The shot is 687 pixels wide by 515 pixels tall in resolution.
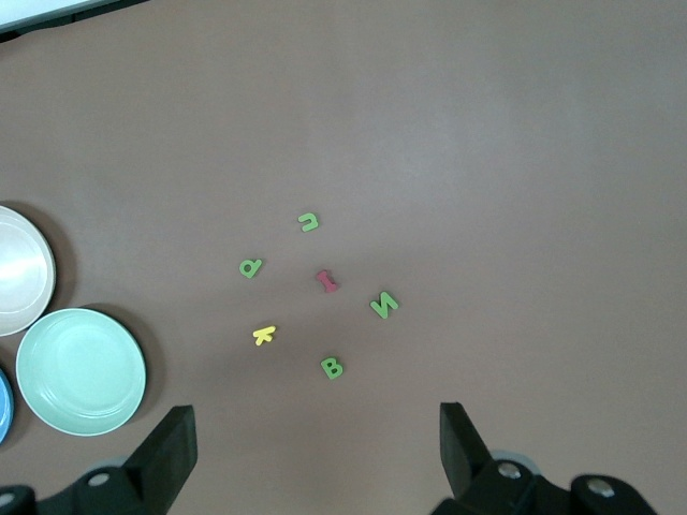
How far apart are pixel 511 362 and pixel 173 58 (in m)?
0.654

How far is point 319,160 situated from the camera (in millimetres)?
589

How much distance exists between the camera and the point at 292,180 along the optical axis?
0.594m

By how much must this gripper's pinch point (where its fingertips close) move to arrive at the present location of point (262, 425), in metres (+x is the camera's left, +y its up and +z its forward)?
(0.117, -0.197, 0.475)

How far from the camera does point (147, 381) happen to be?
25.19 inches

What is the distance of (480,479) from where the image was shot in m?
0.103

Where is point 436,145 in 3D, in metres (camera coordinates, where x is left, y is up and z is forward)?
(-0.126, 0.159, 0.578)

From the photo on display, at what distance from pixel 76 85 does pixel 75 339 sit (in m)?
0.379

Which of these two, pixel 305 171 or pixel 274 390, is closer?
pixel 305 171

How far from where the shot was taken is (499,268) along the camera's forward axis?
1.945 feet

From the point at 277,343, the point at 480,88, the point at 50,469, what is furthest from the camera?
the point at 50,469

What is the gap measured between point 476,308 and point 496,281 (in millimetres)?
48

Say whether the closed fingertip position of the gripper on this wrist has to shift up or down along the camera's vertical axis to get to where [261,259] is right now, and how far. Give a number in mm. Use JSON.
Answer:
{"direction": "up", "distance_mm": 60}

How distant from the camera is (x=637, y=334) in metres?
0.593

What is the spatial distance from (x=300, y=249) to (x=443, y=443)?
1.579ft

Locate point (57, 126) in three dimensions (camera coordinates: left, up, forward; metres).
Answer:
(0.423, 0.196, 0.603)

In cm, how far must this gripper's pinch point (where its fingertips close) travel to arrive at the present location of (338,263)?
44.3

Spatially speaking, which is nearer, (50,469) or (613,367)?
(613,367)

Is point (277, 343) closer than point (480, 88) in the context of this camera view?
No

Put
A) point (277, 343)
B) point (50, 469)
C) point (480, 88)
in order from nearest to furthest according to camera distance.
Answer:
1. point (480, 88)
2. point (277, 343)
3. point (50, 469)

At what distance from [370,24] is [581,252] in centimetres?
43.3

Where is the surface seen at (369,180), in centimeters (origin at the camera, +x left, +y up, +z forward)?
(-3.4, 11.1, 58.8)

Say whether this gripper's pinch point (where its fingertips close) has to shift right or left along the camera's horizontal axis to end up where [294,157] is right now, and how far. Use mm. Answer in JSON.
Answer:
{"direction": "left", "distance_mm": 62}

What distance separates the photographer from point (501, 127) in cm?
57.1

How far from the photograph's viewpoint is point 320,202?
59.5 centimetres

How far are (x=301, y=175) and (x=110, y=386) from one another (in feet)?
1.442

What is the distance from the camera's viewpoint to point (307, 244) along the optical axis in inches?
23.74
